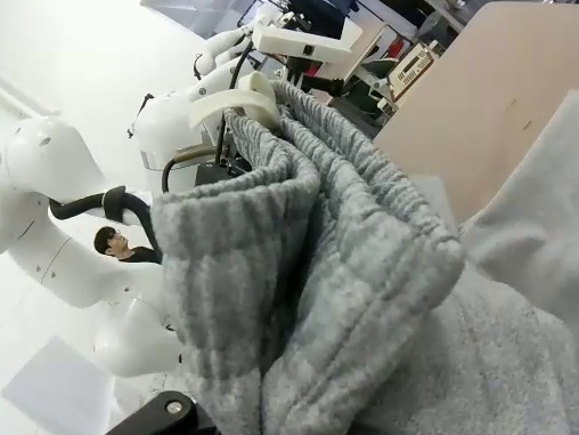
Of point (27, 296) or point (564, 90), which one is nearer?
point (564, 90)

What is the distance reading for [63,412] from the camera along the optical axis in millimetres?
745

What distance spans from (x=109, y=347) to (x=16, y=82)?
15.021 ft

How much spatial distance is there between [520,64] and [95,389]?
3.967 feet

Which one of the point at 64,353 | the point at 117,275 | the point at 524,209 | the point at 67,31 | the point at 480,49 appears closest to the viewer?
the point at 524,209

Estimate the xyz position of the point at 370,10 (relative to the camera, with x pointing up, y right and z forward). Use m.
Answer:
(2.098, 0.828, 3.793)

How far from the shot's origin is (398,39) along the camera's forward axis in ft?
12.705

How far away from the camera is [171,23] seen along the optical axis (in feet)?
11.762

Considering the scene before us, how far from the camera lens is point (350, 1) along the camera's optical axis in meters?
3.657

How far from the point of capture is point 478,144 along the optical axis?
447 mm

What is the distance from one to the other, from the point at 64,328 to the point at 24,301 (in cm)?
39.9

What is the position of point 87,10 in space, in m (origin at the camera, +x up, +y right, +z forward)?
(2.118, -2.050, 3.498)

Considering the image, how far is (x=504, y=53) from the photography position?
0.488 metres

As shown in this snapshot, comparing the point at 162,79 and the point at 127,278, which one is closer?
the point at 127,278

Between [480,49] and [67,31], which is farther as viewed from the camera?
[67,31]

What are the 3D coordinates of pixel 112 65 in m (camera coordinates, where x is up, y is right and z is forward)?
(1.551, -1.793, 3.749)

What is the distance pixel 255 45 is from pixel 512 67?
1.167ft

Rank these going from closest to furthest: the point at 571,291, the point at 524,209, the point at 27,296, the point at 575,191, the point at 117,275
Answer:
the point at 571,291 < the point at 575,191 < the point at 524,209 < the point at 117,275 < the point at 27,296

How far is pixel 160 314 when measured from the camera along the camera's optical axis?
2.385 feet

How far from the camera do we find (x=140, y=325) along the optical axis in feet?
2.241

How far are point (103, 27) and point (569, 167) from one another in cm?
434.0

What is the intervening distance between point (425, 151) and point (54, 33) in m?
4.458

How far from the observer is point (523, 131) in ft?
1.236
